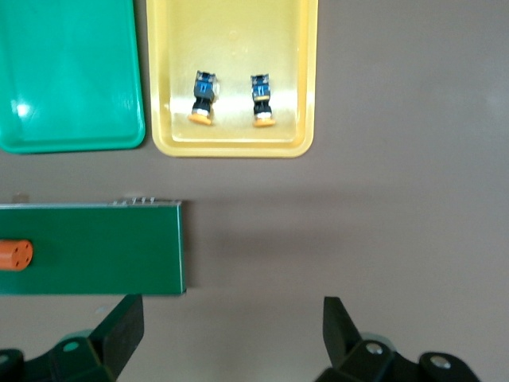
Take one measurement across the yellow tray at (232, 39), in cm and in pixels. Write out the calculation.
True size ≈ 26.2 cm
Opposite edges: (150, 78), (314, 78)
Size in the image = 314 − 150 = 164 px
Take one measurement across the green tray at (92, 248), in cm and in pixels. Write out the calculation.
True size ≈ 23.9 cm
Opposite edges: (33, 248), (181, 248)
Size in the image = 181 − 33 = 148 px
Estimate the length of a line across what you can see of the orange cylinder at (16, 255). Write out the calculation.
True size ≈ 4.5 cm
Opposite edges: (16, 240), (16, 270)
Size in the image = 270 − 240 = 30 px
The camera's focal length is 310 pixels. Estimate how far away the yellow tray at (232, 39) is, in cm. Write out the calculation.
Distance from the camera = focal length × true size ÷ size in the image = 310 × 26.2 ÷ 164 = 49.5 cm
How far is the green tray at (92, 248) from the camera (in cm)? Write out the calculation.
Distance from the camera = focal length × true size ÷ size in the image = 310 × 23.9 ÷ 148 = 50.1 cm
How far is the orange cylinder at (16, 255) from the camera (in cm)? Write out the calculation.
Distance from the camera = focal length × true size ÷ size in the image = 310 × 4.5 ÷ 30 = 46.5 cm
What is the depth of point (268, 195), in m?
0.548
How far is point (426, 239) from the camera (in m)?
0.561
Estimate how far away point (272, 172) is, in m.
0.541
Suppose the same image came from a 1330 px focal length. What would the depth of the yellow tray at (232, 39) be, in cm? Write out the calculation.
Distance from the camera = focal length × true size ÷ size in the image = 1330 × 26.2 ÷ 164 = 212.5 cm
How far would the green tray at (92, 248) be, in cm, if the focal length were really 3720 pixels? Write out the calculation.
Distance from the camera = focal length × true size ÷ size in the image = 3720 × 23.9 ÷ 148 = 600.7 cm
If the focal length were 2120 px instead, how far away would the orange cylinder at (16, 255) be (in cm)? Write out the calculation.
Distance from the camera = focal length × true size ÷ size in the image = 2120 × 4.5 ÷ 30 = 318.0 cm
